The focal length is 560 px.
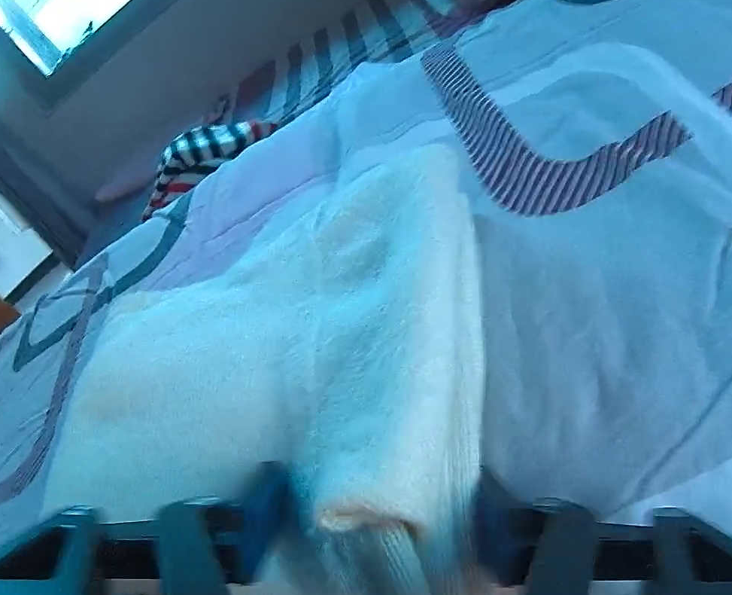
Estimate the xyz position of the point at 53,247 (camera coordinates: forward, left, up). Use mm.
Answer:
(2054, 1279, 226)

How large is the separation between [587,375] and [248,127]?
35.88 inches

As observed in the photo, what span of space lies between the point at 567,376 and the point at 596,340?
15 millimetres

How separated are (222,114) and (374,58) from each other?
63.2cm

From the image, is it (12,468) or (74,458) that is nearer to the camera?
(74,458)

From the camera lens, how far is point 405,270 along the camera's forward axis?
158mm

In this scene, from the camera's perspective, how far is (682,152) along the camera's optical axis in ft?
0.62

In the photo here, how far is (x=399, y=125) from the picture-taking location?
12.80 inches

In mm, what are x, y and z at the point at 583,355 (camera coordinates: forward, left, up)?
(165, -67, -17)

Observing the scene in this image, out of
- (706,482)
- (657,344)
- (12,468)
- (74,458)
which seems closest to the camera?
(706,482)

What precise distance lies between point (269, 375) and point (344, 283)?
37 mm

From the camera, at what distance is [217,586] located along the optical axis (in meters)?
0.07

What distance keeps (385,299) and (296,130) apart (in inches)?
11.42

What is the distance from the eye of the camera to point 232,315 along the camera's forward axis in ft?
0.64

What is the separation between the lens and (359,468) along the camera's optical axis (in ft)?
0.37

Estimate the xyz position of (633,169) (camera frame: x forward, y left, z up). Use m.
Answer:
(0.201, -0.105, 0.052)

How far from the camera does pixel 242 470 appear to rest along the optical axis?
5.84 inches

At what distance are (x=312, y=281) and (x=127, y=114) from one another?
202.3cm

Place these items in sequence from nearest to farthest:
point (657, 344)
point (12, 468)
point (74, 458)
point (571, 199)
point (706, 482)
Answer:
point (706, 482) → point (657, 344) → point (74, 458) → point (571, 199) → point (12, 468)

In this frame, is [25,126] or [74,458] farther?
[25,126]

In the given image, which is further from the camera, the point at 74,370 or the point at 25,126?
the point at 25,126

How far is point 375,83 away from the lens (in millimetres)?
391

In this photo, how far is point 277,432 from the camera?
15.1 centimetres
